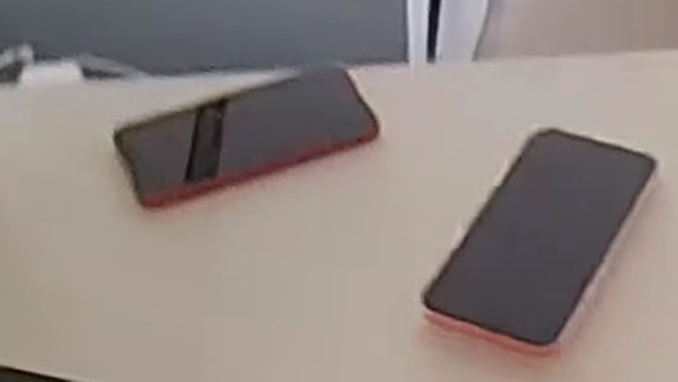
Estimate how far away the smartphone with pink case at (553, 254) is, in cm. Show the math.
Edge pixels: (596, 139), (479, 336)
Actual size: about 12.4 cm
Size in pixels = sqrt((596 - 479)^2 + (336 - 139)^2) = 229 px
Focal length: about 1280 px
Distance = focal length * actual size / size in pixels = 1280 * 12.4 / 229 = 69.3 cm
